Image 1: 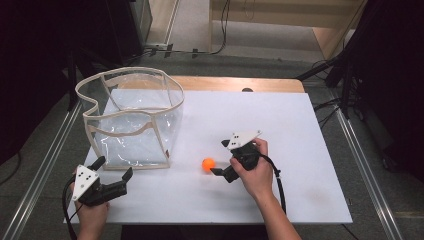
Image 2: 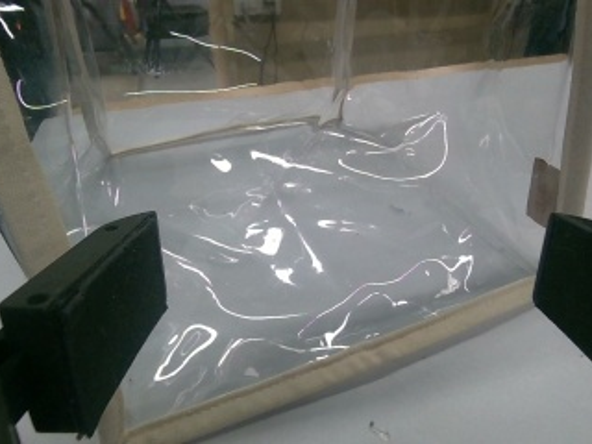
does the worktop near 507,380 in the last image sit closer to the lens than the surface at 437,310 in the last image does yep
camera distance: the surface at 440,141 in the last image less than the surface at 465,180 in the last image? nope
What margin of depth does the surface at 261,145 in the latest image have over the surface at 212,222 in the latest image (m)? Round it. 0.09 metres
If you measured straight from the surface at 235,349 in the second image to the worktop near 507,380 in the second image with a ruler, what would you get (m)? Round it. 0.11 metres
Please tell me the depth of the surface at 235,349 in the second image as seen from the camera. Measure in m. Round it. 0.16 metres
